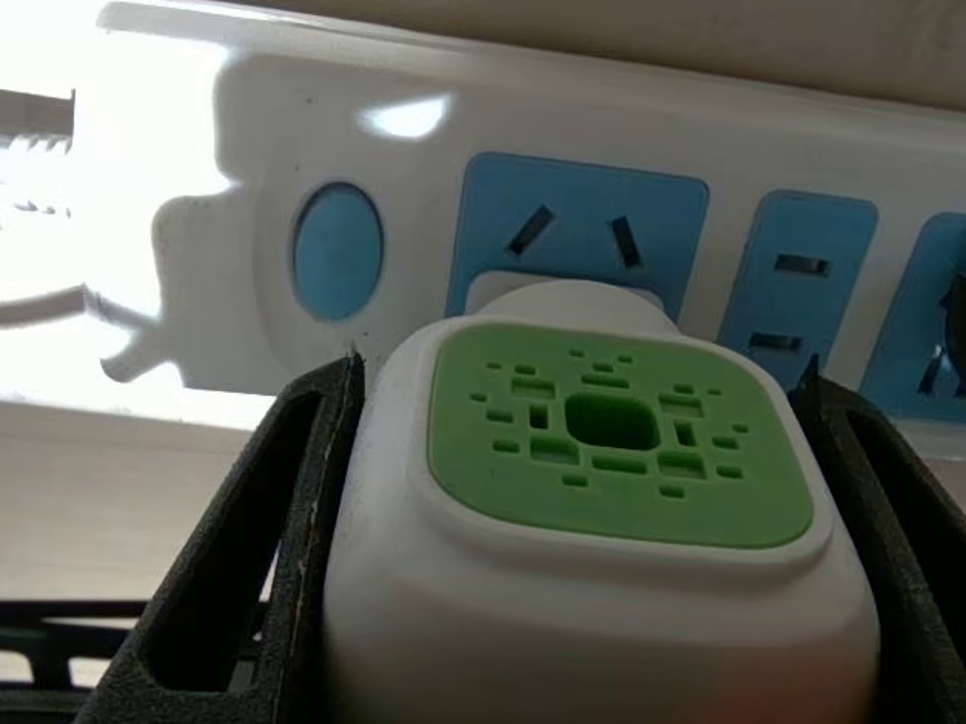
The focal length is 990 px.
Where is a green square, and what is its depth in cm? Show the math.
Pixel: (603, 435)
Edge pixels: (429, 415), (795, 456)
Size in the image = √((795 − 429)² + (456 − 415)²) = 368 px
Actual size ≈ 3.3 cm
Distance = focal length × actual size / size in the image = 990 × 3.3 / 368 = 8.9 cm
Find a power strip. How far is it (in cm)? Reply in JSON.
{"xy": [336, 165], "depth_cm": 15.1}
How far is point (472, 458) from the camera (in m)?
0.083
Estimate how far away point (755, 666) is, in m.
0.075
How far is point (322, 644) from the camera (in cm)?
8.2
